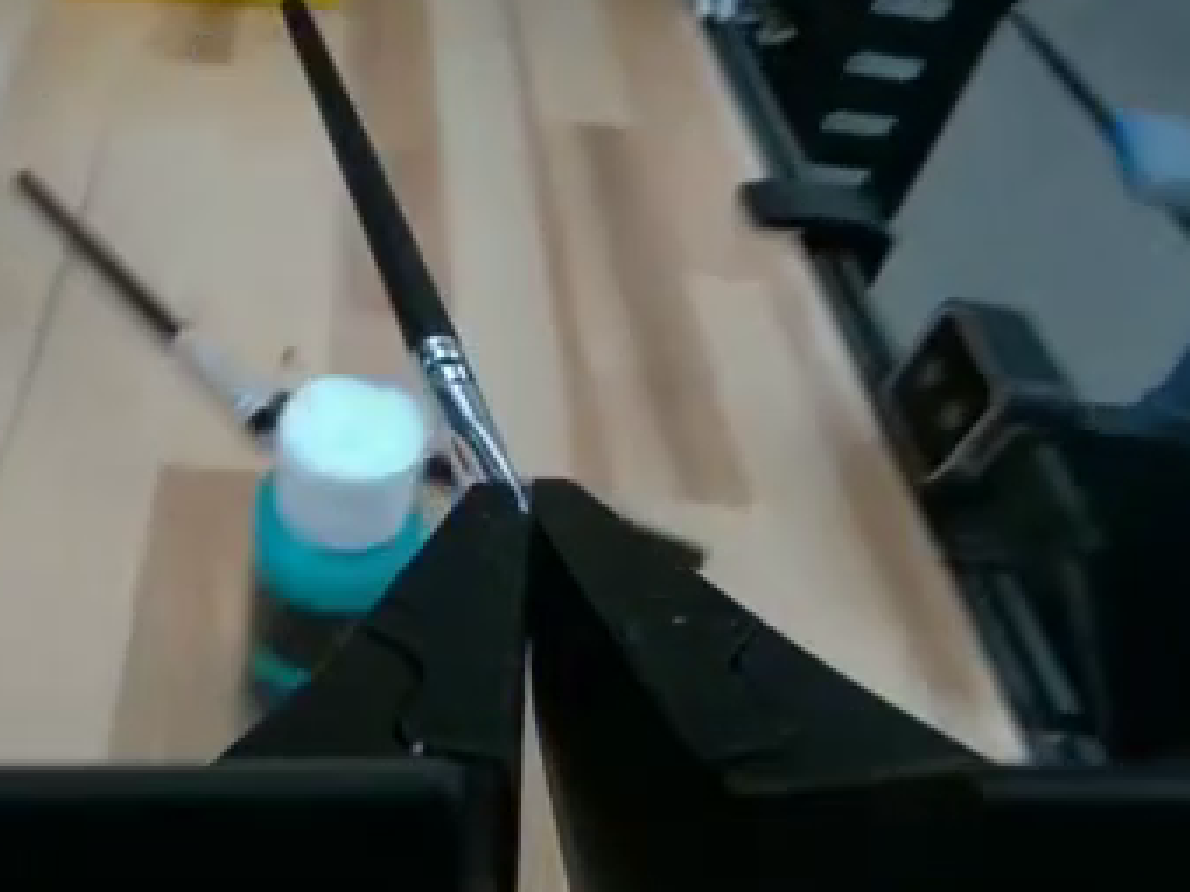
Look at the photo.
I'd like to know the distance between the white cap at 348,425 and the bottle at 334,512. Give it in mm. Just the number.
16
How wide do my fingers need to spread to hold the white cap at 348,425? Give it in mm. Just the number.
25
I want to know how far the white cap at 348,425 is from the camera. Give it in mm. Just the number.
209
